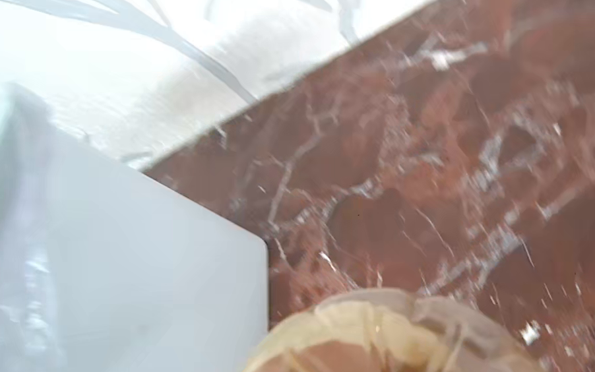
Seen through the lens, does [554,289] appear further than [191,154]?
No

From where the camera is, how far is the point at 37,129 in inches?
14.65

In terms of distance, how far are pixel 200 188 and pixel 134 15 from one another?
238mm

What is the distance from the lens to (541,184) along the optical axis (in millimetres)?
344

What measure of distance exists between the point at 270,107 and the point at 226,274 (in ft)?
0.909

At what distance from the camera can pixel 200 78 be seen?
729mm

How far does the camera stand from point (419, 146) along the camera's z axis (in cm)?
45.1

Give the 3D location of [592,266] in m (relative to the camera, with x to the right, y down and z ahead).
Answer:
(0.217, 0.056, 0.294)

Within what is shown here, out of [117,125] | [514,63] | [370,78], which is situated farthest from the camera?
[117,125]

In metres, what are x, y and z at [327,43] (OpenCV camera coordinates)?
(0.047, -0.192, 0.643)

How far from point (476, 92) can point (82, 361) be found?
388 millimetres

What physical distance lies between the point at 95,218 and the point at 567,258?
0.363m

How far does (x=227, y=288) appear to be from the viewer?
1.561ft

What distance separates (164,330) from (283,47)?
407mm

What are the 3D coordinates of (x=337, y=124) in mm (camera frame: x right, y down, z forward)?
(53, -73, 559)

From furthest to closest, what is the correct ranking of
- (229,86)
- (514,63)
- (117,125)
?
(117,125)
(229,86)
(514,63)

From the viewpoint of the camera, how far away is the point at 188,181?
0.750 meters

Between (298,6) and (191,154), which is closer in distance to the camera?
(298,6)

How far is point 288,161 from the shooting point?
594 mm

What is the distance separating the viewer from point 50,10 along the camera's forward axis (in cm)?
65.1

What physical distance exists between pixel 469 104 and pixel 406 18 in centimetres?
17.6

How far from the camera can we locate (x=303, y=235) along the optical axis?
52.0 centimetres

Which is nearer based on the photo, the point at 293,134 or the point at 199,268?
the point at 199,268
